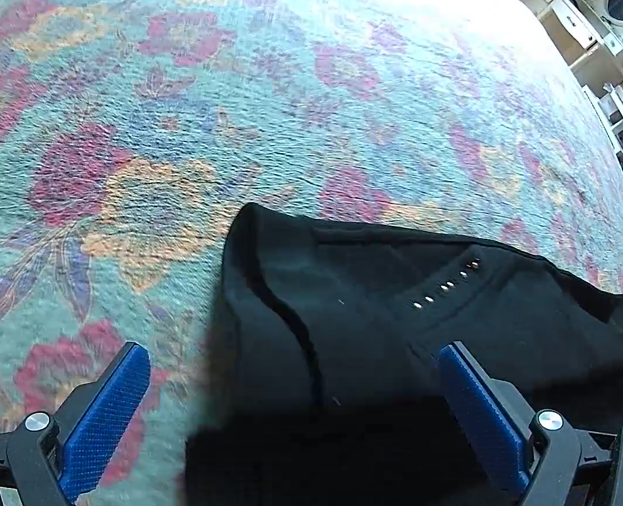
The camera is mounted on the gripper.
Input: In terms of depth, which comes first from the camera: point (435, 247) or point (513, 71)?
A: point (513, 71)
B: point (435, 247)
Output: B
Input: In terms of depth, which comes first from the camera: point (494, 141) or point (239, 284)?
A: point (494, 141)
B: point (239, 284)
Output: B
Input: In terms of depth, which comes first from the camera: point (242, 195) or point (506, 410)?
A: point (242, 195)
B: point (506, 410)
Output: B
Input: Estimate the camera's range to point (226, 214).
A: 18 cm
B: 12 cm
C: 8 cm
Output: A
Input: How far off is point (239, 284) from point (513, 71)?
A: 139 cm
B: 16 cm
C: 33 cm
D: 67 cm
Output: D
